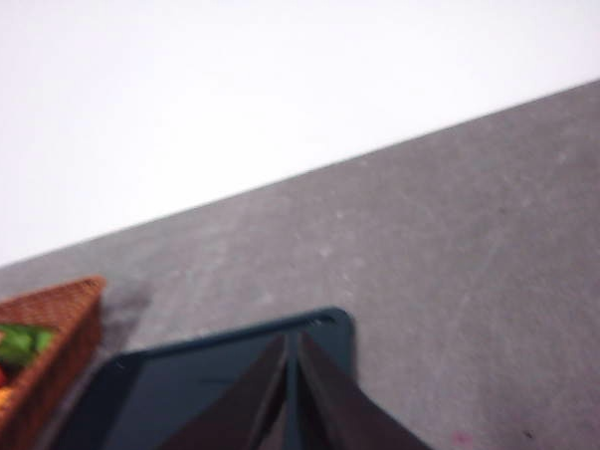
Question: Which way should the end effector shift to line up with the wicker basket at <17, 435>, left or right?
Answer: Should be left.

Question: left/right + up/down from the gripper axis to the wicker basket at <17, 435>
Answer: You'd move 22.7 centimetres left and 21.7 centimetres down.

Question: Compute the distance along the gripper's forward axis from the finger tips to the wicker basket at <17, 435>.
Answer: 18.5 centimetres ahead.

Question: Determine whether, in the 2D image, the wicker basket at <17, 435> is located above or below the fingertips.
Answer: The wicker basket at <17, 435> appears below the fingertips in the 2D image.

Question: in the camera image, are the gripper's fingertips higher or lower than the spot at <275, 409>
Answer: In the camera image, the gripper's fingertips appear higher than the spot at <275, 409>.

